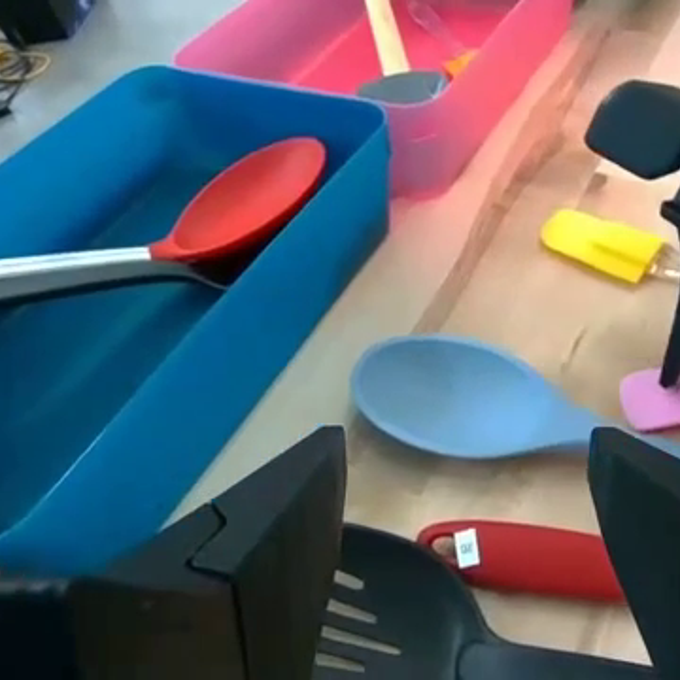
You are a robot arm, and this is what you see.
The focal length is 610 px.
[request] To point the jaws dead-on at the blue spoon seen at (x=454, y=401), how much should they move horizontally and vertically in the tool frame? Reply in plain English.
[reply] It's 6 mm right and 54 mm down in the gripper's frame.
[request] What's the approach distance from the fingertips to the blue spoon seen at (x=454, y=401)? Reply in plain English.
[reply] 138 mm in the pointing direction.
